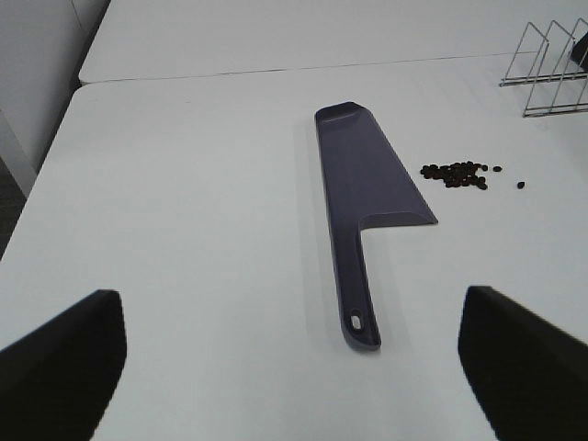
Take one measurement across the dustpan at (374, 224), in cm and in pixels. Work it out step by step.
Actual size ≈ 11.6 cm
Edges: (329, 230), (434, 217)
Size in the image = sqrt((434 - 329)^2 + (230 - 217)^2) = 106 px
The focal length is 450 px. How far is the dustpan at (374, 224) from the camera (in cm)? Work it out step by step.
Depth = focal length * actual size / size in the image = 450 * 11.6 / 106 = 49.2 cm
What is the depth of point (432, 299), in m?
0.422
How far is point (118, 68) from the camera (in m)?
0.695
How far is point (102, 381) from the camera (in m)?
0.107
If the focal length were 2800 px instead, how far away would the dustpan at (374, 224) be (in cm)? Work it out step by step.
Depth = focal length * actual size / size in the image = 2800 * 11.6 / 106 = 306.4 cm
